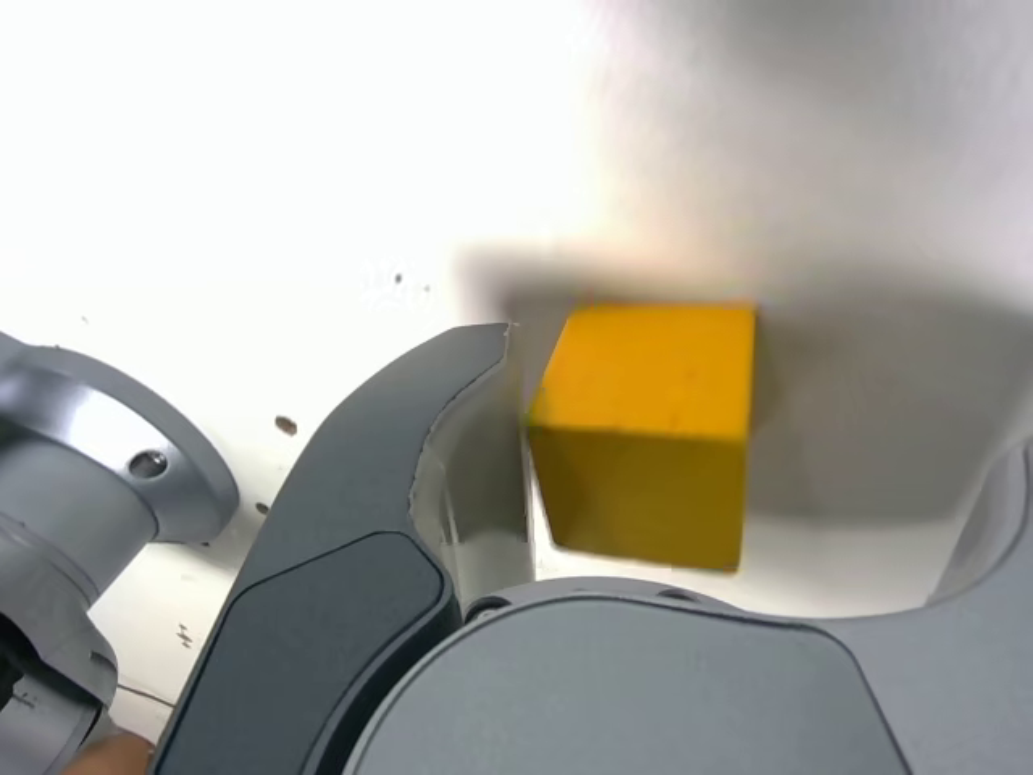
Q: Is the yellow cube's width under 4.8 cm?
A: Yes
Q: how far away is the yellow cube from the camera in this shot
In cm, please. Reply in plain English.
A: The camera is 11.2 cm from the yellow cube.
